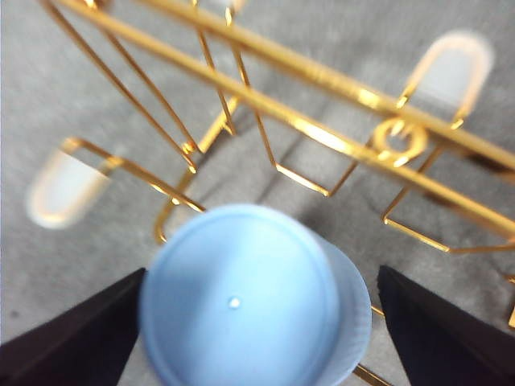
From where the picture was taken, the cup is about 9.5 centimeters away.
